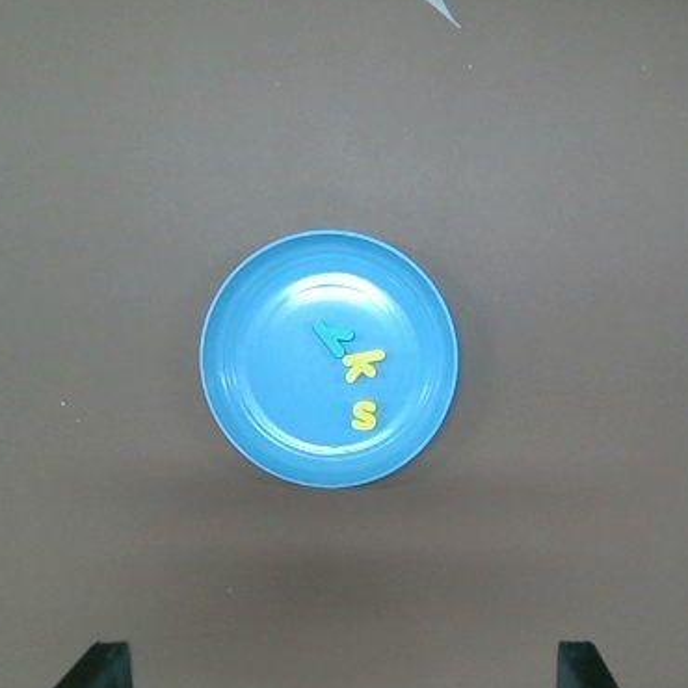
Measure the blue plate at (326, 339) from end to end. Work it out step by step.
Physical size ~ 19.6 cm
Edges: (199, 358), (456, 358)
Size in pixels = 456 - 199 = 257 px
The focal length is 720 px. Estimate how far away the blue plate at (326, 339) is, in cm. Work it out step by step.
Distance from the camera = focal length * physical size / size in pixels = 720 * 19.6 / 257 = 54.9 cm
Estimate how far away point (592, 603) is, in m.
0.604
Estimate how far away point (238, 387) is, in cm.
56.2
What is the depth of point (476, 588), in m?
0.599
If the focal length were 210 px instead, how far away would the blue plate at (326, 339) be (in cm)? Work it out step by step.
Distance from the camera = focal length * physical size / size in pixels = 210 * 19.6 / 257 = 16.0 cm
